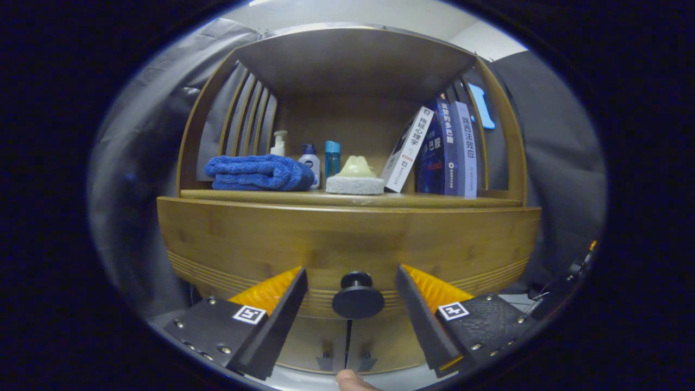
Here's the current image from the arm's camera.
the point at (x=339, y=176) depth (from camera)	21.2 centimeters
the point at (x=434, y=120) distance from viewpoint	35.1 centimeters
estimated depth of the countertop seen at (x=347, y=199)	16.6 centimeters
nearest to cam (the point at (x=412, y=104)|the point at (x=228, y=218))	the point at (x=228, y=218)
